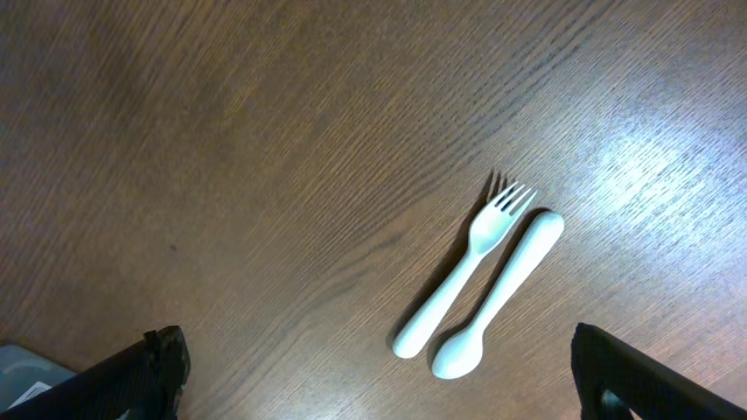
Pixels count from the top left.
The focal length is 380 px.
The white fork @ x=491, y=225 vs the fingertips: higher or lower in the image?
The white fork @ x=491, y=225 is higher in the image.
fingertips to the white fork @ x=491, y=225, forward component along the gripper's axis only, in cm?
Looks like 15.6 cm.
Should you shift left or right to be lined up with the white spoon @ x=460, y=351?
Right.
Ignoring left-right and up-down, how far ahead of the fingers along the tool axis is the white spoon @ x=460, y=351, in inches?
The white spoon @ x=460, y=351: 5.8 in.
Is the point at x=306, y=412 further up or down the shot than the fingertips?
The point at x=306, y=412 is further down in the shot.
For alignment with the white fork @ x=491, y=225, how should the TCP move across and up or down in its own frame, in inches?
You'd move 3.2 in right and 1.8 in down.
